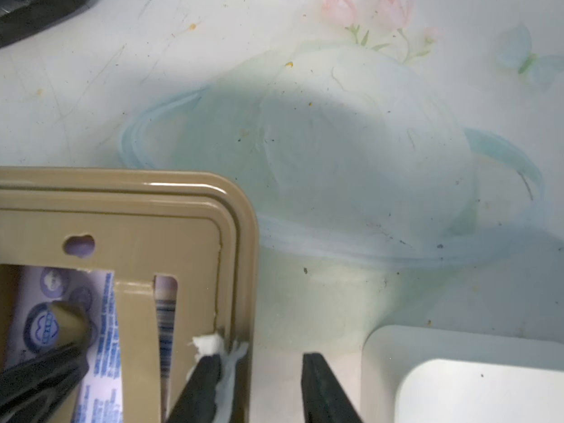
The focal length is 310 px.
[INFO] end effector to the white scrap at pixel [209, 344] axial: 0.5 inches
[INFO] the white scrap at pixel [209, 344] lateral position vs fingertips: left by 0.7 inches
